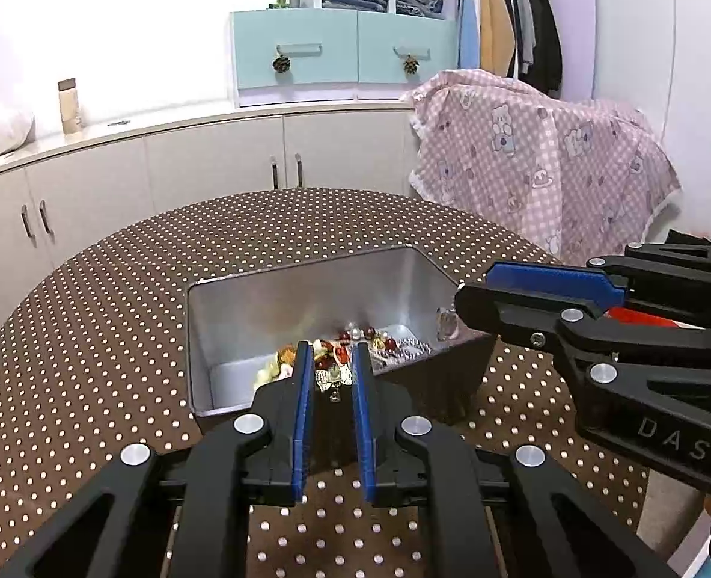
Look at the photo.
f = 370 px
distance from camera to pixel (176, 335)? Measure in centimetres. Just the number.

24.9

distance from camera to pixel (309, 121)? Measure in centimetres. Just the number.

91.9

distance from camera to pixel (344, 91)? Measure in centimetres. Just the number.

99.7

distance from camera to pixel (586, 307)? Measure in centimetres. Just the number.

9.8

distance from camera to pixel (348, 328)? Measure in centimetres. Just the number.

25.0

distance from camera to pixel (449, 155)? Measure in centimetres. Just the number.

103.0

